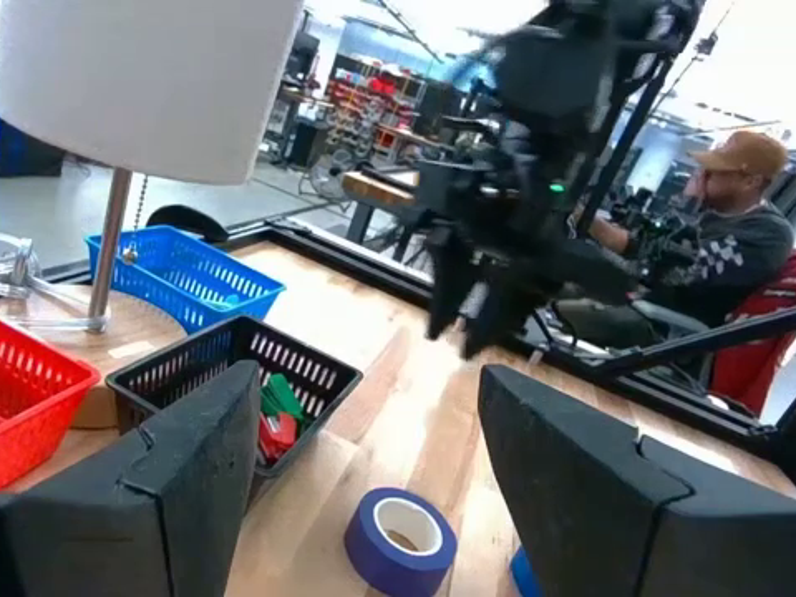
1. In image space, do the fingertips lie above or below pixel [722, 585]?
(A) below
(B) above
(B)
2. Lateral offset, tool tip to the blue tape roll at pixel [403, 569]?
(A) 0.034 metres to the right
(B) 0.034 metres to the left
(A)
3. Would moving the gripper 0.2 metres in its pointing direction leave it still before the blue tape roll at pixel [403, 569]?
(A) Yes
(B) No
(B)
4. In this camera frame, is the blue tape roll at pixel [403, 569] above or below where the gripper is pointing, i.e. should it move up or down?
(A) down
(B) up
(A)
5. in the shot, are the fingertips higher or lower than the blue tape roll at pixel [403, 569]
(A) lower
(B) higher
(B)
